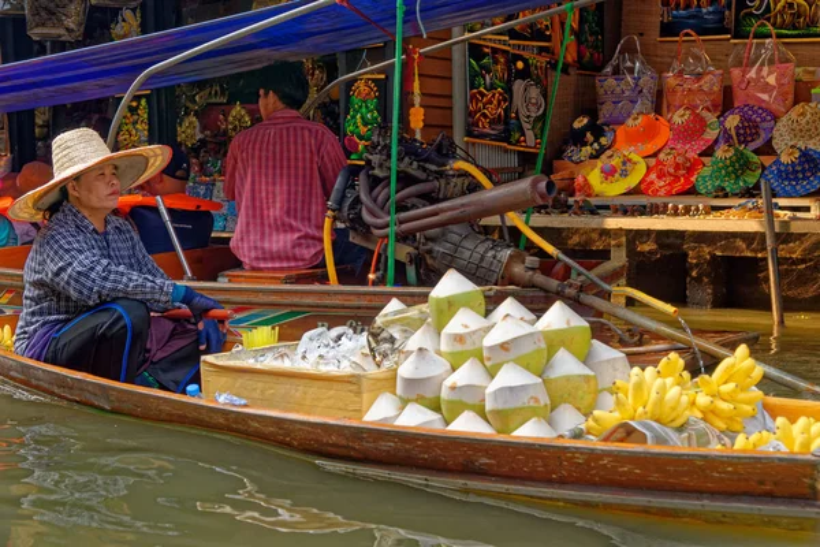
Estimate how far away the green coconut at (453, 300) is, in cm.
385.4
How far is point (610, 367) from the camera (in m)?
3.680
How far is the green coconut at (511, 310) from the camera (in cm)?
375.2
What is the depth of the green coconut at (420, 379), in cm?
367.0
